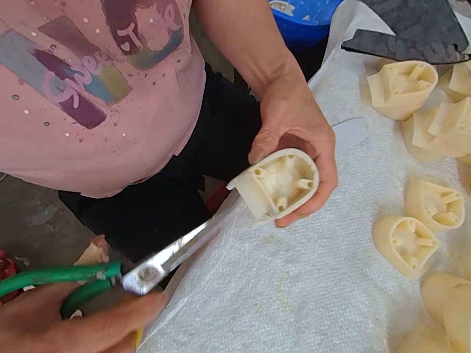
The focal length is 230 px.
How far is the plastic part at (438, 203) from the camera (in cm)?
24.6
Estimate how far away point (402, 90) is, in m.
0.244
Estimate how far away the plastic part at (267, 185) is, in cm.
18.5
